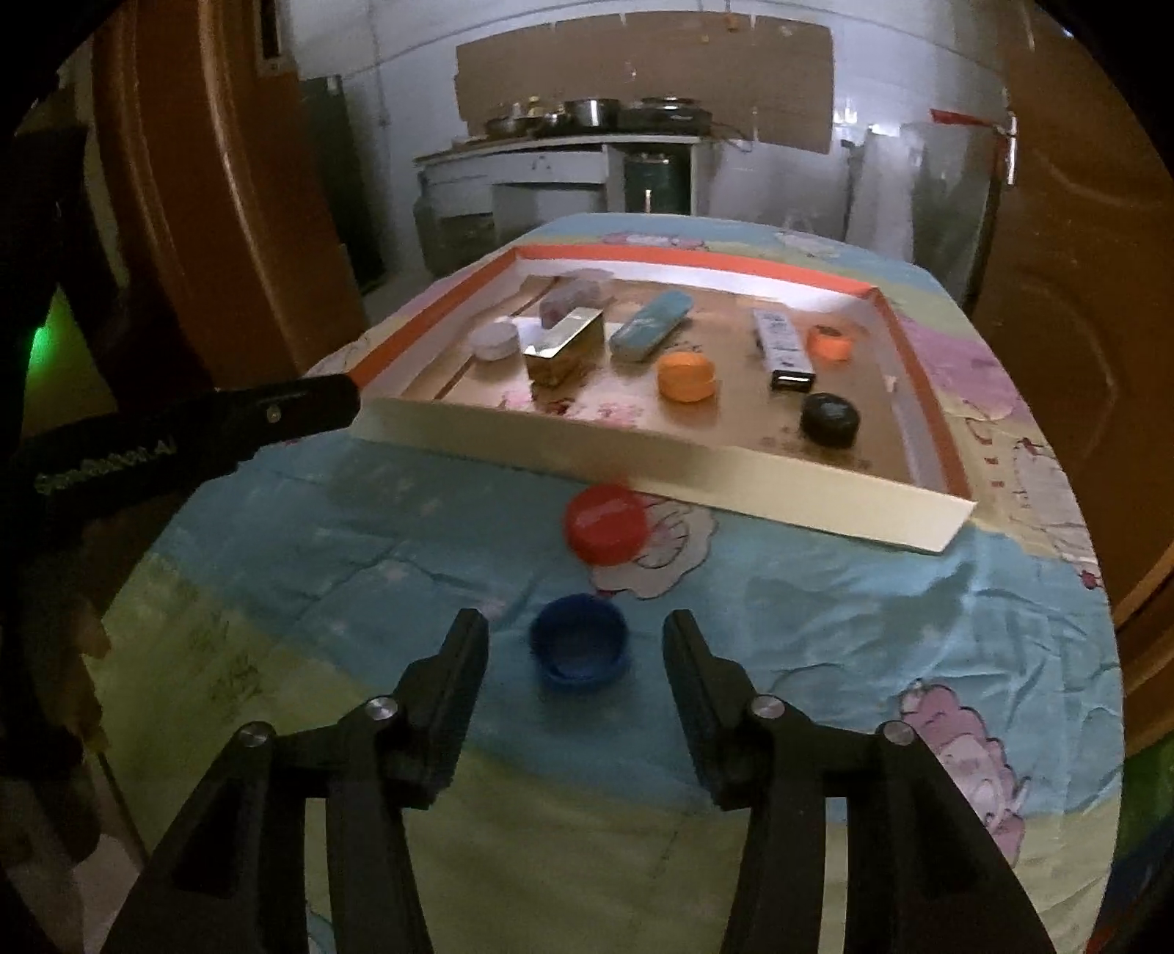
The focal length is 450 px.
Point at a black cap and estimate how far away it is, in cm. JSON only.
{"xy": [829, 419], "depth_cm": 18.7}
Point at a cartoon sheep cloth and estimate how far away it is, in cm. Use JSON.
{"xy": [923, 707], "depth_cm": 10.8}
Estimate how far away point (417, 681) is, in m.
0.083
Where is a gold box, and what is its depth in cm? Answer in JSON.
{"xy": [577, 336], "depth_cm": 24.0}
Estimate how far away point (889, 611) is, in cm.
13.4
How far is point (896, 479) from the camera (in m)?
0.175
